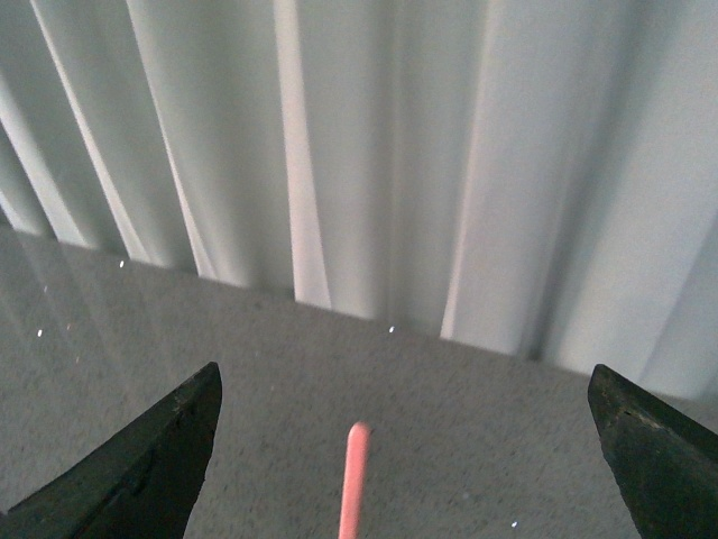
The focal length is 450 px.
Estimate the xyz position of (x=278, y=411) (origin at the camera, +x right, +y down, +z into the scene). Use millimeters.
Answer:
(-80, 134, 439)

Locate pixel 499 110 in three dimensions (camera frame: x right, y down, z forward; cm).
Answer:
(11.1, -13.0, 35.2)

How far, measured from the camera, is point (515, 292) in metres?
0.46

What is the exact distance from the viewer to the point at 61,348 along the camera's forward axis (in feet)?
1.72

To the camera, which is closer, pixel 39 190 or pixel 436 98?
pixel 436 98

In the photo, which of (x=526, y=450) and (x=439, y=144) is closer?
(x=526, y=450)

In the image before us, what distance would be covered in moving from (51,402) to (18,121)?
397 mm

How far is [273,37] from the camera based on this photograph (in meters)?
0.42

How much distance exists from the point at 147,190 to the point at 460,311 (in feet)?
1.43

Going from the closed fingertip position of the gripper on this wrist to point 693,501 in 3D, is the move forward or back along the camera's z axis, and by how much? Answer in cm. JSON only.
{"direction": "back", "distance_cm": 3.0}

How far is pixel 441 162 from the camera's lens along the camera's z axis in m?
0.45

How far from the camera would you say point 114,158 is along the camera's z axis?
563 millimetres

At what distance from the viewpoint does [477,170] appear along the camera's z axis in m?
0.39

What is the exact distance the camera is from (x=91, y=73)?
1.649 ft

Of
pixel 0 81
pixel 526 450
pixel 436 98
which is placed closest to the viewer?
pixel 526 450

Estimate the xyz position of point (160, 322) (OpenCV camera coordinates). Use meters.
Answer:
(-0.248, 0.060, 0.556)

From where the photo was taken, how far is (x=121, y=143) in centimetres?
55.4

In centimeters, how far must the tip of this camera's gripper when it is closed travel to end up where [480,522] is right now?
30.8

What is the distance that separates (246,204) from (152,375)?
0.744 ft

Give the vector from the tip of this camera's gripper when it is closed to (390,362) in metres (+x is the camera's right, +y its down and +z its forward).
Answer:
(0.026, 0.073, 0.389)

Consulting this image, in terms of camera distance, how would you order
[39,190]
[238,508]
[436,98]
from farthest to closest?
[39,190], [436,98], [238,508]

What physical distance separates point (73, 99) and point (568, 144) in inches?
21.28

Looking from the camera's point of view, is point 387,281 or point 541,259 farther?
point 387,281

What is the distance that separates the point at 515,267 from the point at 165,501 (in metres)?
0.41

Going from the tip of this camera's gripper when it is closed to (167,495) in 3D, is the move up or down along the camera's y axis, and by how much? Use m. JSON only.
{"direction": "down", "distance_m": 0.017}

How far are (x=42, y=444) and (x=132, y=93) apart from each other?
0.39 meters

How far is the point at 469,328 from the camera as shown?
49.8 centimetres
